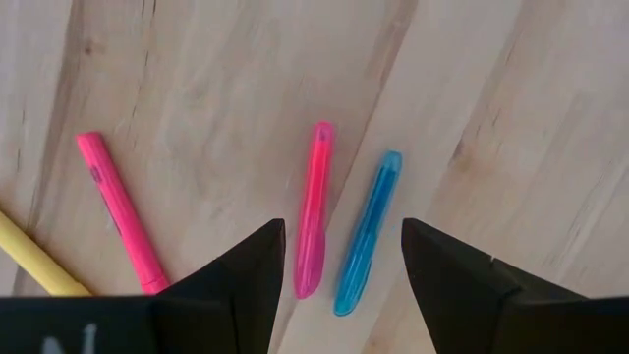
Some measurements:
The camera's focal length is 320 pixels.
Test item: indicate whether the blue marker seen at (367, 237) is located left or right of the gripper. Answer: To reach the blue marker seen at (367, 237), the hand has to go right.
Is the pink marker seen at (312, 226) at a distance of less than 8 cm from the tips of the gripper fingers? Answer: Yes
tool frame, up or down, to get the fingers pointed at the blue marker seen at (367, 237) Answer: To aim directly at the blue marker seen at (367, 237), the end effector must shift, in its own frame, down.
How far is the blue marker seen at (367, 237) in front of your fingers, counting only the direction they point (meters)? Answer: Depth-wise, along the approach, the blue marker seen at (367, 237) lies in front of the fingers by 0.043 m.
